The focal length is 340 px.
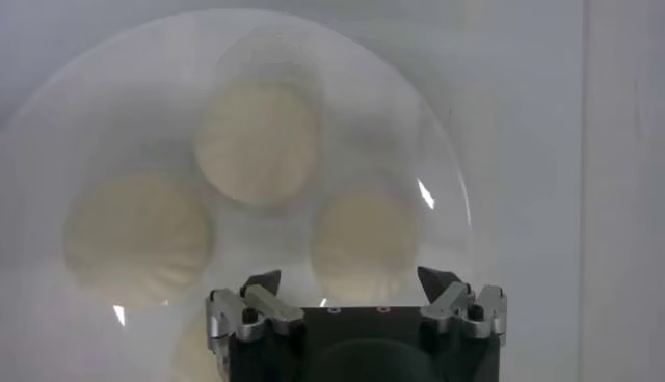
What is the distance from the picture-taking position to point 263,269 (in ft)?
0.791

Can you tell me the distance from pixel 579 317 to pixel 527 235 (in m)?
0.107

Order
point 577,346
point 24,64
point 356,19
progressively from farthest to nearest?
point 577,346 → point 356,19 → point 24,64

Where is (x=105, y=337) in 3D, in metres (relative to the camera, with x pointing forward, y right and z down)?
(0.213, -0.145, 0.088)

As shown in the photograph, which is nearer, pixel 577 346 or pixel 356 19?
pixel 356 19

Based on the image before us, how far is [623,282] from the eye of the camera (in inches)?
13.35

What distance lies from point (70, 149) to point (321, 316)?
0.172 metres

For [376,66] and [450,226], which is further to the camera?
[450,226]

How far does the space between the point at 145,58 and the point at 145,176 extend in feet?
0.233

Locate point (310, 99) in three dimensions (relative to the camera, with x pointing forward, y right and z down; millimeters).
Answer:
(239, -18, -68)

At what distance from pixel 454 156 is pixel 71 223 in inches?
10.35

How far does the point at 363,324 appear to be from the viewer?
0.152 m

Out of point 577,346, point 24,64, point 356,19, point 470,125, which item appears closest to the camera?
point 24,64

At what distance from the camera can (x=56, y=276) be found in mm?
200

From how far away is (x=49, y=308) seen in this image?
0.656ft

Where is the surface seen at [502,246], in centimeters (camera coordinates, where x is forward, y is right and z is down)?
(30.1, 14.7, 4.3)

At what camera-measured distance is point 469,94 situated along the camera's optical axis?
285 millimetres

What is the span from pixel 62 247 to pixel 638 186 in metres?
0.488

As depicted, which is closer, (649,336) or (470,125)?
(470,125)

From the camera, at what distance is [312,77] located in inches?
9.22

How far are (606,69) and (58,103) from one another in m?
0.439

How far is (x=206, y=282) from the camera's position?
23.0 cm

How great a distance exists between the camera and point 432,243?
0.903 ft
